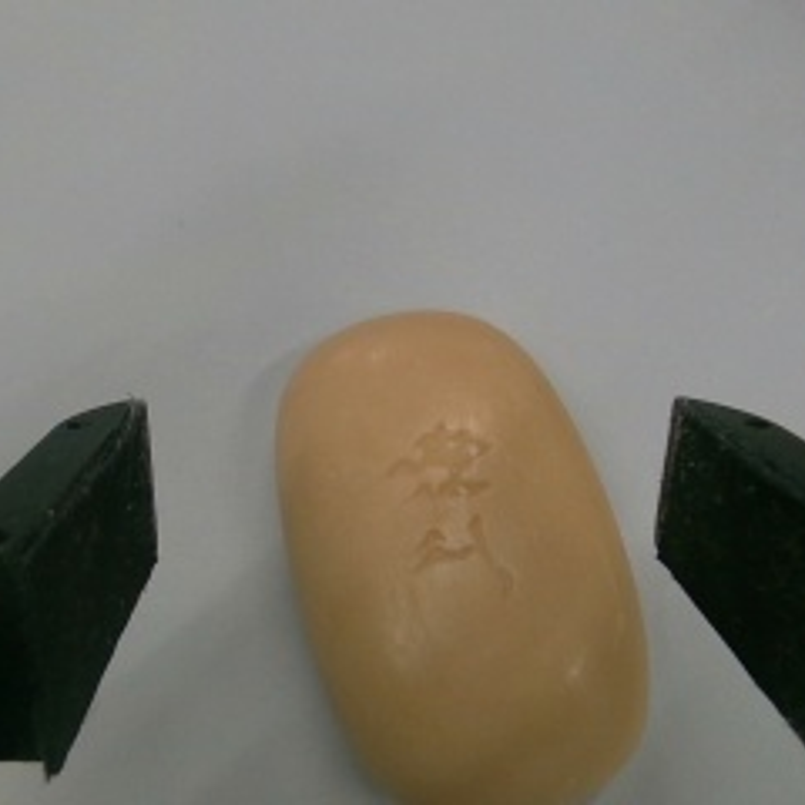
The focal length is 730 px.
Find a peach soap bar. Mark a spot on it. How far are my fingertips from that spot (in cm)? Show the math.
Where the fingertips would meet: at (394, 451), depth ≈ 11.4 cm
Peach soap bar: at (461, 555), depth ≈ 11.9 cm
Ahead = object depth − fingertip depth = 11.9 − 11.4 = 0.5 cm
Right of the fingertips ≈ 1.2 cm
Down from the fingertips ≈ 1.7 cm
Distance = √(ahead² + right² + down²) = √(0.5² + 1.2² + 1.7²) = 2.1 cm
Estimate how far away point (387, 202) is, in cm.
18.6
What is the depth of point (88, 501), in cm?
7.8
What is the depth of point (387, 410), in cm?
13.4
